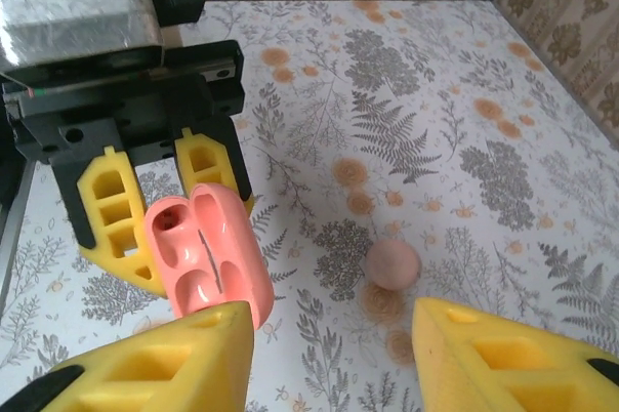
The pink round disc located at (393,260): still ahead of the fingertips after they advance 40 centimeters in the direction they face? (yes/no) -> no
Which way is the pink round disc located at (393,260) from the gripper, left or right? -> The pink round disc located at (393,260)? right.
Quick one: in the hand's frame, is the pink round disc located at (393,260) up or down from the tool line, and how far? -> You'd move 16.5 centimeters down.
